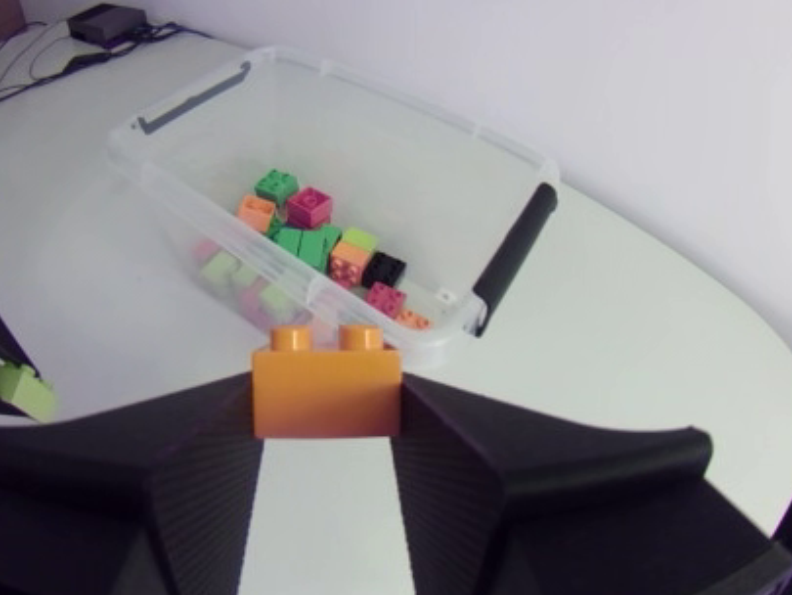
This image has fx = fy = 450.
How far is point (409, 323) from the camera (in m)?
0.37
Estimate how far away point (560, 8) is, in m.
0.40
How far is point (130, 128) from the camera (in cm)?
30.3
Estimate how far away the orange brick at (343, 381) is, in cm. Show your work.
Actual size ~ 3.2 cm
Edges: (253, 381), (401, 381)
Apparent size = 401 - 253 = 148 px
Depth = focal length * actual size / apparent size = 450 * 3.2 / 148 = 9.7 cm
